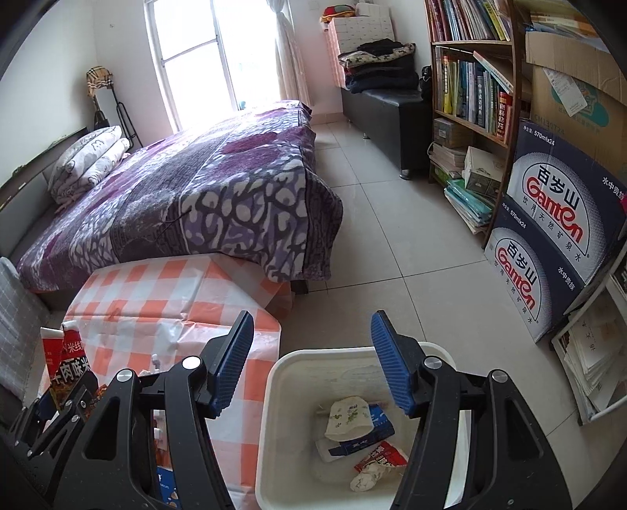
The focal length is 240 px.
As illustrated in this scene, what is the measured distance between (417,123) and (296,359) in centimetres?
100.8

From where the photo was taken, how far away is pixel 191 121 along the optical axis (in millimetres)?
2088

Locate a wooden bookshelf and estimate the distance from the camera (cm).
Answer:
[474,79], 51.1 cm

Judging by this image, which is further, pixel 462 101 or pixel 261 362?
pixel 462 101

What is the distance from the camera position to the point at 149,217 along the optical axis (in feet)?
1.541

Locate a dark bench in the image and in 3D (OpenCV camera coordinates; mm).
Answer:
[380,106], at (339, -755, 1020)

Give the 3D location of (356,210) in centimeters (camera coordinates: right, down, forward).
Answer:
(16.9, -18.0, 94.3)

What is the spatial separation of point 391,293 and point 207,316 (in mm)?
479

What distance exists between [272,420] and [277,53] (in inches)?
96.22

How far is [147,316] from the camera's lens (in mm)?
340

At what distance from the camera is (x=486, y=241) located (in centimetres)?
65.4

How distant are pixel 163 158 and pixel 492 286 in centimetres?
135.6

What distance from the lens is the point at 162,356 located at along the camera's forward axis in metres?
0.287

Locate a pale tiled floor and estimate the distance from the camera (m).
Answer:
(412, 251), 0.738 m

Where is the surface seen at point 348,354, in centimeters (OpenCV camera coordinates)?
(4.1, 11.7, 27.1)

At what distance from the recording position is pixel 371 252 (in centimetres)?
76.3

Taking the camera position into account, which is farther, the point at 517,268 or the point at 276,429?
the point at 517,268

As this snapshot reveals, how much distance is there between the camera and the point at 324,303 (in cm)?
64.7

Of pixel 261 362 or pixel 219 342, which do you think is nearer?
pixel 219 342

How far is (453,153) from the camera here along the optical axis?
0.766 meters
